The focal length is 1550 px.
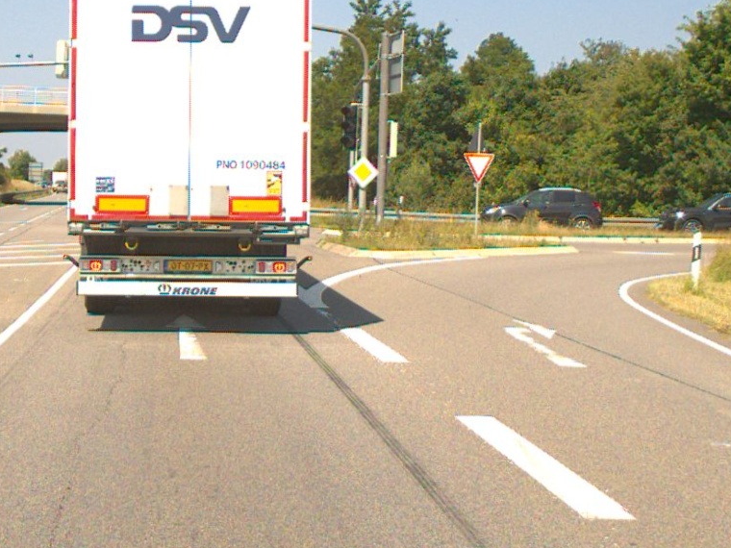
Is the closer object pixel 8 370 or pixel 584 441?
pixel 584 441

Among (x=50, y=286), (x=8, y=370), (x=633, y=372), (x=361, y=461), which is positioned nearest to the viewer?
(x=361, y=461)

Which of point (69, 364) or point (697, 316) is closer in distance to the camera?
point (69, 364)

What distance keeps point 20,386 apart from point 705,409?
491cm

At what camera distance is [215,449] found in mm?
8922

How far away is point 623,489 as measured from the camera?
8214 mm

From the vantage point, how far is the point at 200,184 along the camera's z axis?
54.0 feet

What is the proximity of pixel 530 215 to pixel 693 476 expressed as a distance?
4202 cm

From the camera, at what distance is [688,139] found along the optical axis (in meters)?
66.0

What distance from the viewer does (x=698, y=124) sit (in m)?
65.9

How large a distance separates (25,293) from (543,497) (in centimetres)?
1403

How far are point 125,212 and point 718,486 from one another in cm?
901

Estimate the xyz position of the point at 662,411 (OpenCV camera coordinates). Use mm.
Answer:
(2030, 902, 11067)

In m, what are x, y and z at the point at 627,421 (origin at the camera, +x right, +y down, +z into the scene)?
(1.71, 0.92, 10.53)

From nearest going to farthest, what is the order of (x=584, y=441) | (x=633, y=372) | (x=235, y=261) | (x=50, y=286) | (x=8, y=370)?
1. (x=584, y=441)
2. (x=8, y=370)
3. (x=633, y=372)
4. (x=235, y=261)
5. (x=50, y=286)

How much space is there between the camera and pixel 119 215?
16038 millimetres

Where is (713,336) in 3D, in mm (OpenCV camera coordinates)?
(3754, 645, 17498)

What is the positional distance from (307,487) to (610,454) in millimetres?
2101

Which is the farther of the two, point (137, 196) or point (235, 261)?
point (235, 261)

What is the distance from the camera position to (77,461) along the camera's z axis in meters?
8.39

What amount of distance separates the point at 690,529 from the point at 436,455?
6.66ft

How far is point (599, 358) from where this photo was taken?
47.1 ft

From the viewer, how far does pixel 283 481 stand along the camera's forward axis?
8.01m
